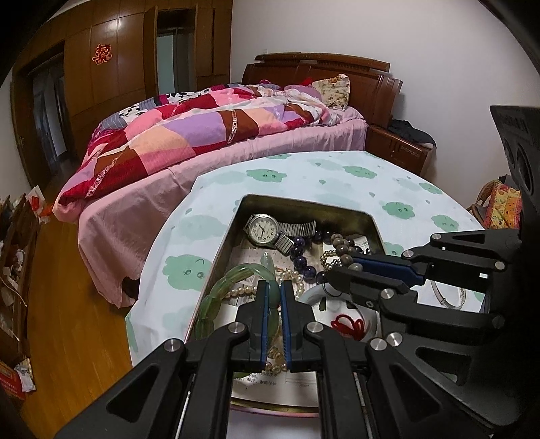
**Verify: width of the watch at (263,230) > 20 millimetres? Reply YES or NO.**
YES

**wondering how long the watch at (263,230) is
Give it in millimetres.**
57 millimetres

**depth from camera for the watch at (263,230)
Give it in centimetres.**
23.1 centimetres

